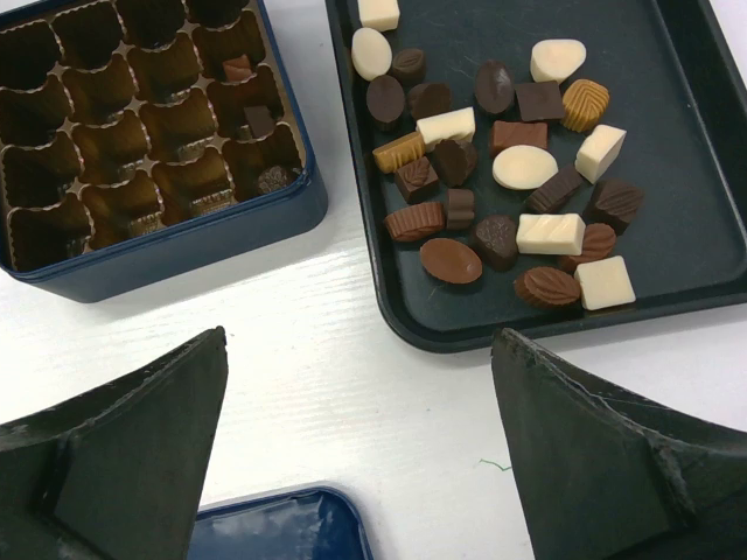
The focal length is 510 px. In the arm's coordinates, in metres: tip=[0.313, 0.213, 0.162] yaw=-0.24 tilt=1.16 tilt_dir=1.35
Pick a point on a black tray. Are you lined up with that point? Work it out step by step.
Black tray: pixel (710, 247)
Going straight down, the gripper lands at: (373, 381)
Offset right in the picture ≈ 0.205 m
Offset up in the picture ≈ 0.077 m
Picture right, in the arm's axes = (cos(yaw), sin(yaw)) = (cos(-0.24), sin(-0.24)) = (0.971, -0.238)
Picture up, in the arm's axes = (-sin(yaw), cos(yaw)) = (0.238, 0.971)
Move = offset right × picture right + offset up × picture up = 0.205 × (0.971, -0.238) + 0.077 × (0.238, 0.971) = (0.217, 0.026) m
New position = tip + move = (0.313, 0.213) + (0.217, 0.026) = (0.530, 0.239) m
Length of the move = √(0.217² + 0.026²) = 0.219 m
Lined up (within 0.02 m)? 0.219 ≥ 0.02, so no
